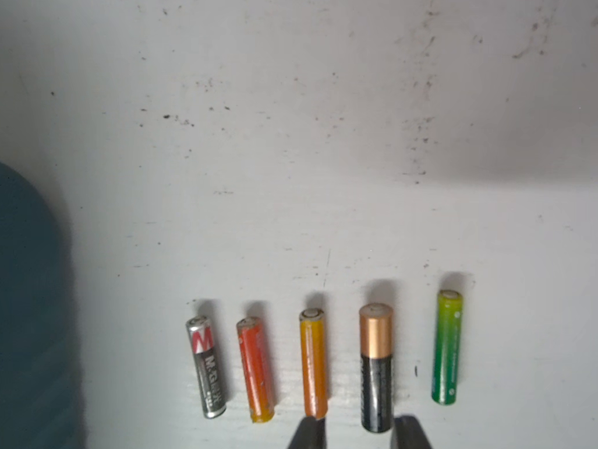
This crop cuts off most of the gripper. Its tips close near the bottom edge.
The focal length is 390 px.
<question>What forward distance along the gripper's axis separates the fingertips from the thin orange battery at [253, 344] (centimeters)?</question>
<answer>6.3</answer>
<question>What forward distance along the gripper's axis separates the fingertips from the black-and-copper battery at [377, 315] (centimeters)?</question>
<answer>5.9</answer>
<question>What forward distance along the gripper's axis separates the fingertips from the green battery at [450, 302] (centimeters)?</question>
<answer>6.1</answer>
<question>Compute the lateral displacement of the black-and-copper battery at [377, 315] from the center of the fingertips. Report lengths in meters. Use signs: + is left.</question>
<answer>-0.011</answer>
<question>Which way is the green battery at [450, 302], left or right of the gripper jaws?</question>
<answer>right</answer>
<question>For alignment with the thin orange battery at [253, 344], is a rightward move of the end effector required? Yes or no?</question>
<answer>no</answer>
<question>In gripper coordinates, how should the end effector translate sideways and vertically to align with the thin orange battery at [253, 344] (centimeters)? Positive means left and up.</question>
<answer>[4.1, -3.1]</answer>
